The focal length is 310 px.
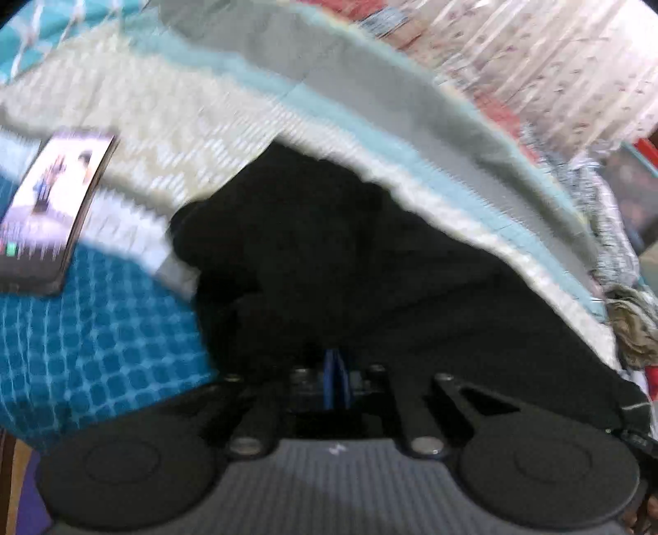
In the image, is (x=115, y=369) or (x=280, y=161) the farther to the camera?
(x=280, y=161)

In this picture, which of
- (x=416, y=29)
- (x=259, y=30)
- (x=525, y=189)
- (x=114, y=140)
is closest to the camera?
(x=114, y=140)

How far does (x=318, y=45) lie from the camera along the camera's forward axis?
1.534 feet

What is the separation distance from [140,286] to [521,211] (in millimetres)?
701

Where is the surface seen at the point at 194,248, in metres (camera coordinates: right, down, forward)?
(-0.079, -0.019, 0.155)

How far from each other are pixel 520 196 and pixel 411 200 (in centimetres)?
41.9

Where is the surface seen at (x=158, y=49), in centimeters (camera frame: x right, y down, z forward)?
(-28.8, -37.6, 32.1)

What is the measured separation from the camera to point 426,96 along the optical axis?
520 mm

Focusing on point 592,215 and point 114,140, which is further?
point 592,215

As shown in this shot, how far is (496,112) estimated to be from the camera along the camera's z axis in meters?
0.828

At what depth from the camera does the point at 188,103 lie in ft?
0.893

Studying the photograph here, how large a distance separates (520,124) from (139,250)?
49.25 inches

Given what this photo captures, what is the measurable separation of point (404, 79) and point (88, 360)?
65.2 cm

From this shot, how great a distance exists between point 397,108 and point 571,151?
46.95 inches

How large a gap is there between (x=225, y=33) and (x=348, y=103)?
281 millimetres

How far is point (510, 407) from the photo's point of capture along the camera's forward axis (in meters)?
0.070

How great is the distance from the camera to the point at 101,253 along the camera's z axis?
0.146m

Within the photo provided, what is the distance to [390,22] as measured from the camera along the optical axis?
0.665m

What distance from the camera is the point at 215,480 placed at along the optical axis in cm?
4.7

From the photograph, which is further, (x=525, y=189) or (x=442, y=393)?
(x=525, y=189)

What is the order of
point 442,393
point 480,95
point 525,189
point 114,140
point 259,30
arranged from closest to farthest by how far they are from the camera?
point 442,393, point 114,140, point 259,30, point 525,189, point 480,95

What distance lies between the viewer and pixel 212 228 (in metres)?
0.159

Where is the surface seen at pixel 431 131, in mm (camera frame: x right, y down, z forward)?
(189, -305, 544)
